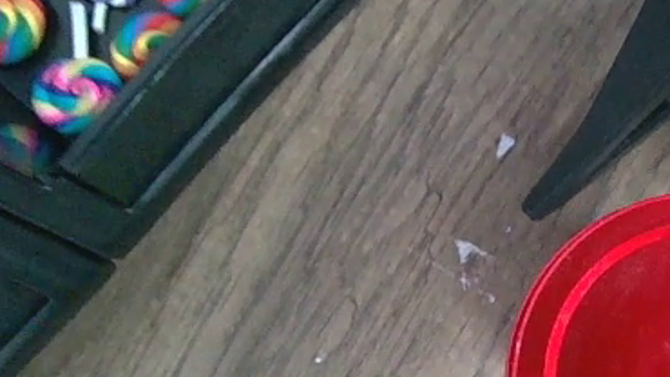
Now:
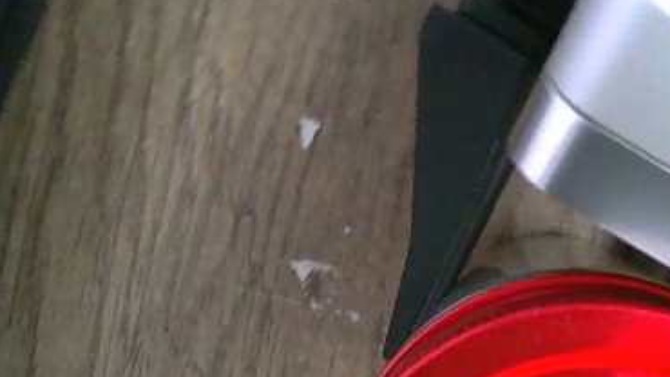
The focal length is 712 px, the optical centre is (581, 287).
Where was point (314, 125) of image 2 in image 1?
[510, 142]
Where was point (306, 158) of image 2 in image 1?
[496, 165]
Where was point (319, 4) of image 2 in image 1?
[544, 55]
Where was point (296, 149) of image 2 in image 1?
[490, 155]
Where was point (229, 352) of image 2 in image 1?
[384, 296]
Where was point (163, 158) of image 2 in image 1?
[388, 132]
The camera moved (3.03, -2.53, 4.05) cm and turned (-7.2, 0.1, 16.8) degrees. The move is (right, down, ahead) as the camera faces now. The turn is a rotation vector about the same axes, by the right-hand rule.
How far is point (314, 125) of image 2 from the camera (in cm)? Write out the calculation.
In image 1: (510, 142)
Lens distortion: small
Corrected for the turn = (510, 142) rotated by (7.2, -0.1, -16.8) degrees = (453, 75)
Shift in x = 453 - 314 = 139 px
Pixels from centre = 453 - 581 = -128 px
Depth = (focal length × move right - pixels from centre × move ahead) / shift = (712 × 3.03 - (-128) × 4.05) / 139 = (2157.36 - (-518.4)) / 139 = 2675.76 / 139 = 19.3 cm
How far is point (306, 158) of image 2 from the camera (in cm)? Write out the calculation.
In image 1: (496, 165)
Lens distortion: small
Corrected for the turn = (496, 165) rotated by (7.2, -0.1, -16.8) degrees = (447, 103)
Shift in x = 447 - 306 = 141 px
Pixels from centre = 447 - 581 = -134 px
Depth = (focal length × move right - pixels from centre × move ahead) / shift = (712 × 3.03 - (-134) × 4.05) / 141 = (2157.36 - (-542.7)) / 141 = 2700.06 / 141 = 19.1 cm
